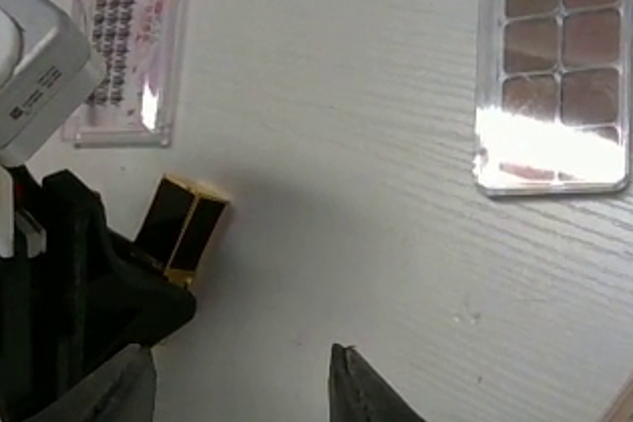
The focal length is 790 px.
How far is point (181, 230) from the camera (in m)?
0.343
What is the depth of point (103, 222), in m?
0.256
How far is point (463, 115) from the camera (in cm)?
30.1
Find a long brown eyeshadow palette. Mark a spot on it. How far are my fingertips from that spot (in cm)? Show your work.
Where the fingertips would meet: pixel (240, 365), depth ≈ 14.9 cm
Long brown eyeshadow palette: pixel (551, 119), depth ≈ 28.3 cm
Forward = object depth - fingertip depth = 28.3 - 14.9 = 13.4 cm
Right of the fingertips ≈ 10.6 cm
Down from the fingertips ≈ -7.3 cm
Total distance = √(forward² + right² + down²) = √(13.4² + 10.6² + (-7.3)²) = 18.6 cm
